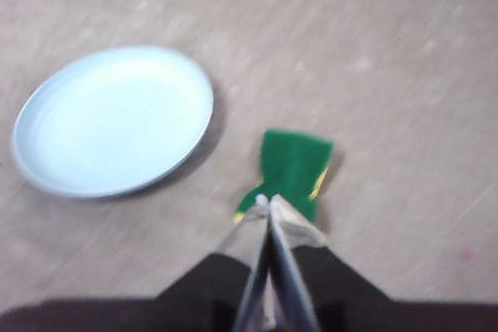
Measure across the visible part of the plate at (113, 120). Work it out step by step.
Real size ≈ 20.4 cm
Opposite edges: (13, 155), (211, 90)
Size in pixels = √((211 - 13)² + (155 - 90)²) = 208 px
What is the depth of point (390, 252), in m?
0.389
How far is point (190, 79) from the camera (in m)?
0.518
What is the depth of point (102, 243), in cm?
40.8
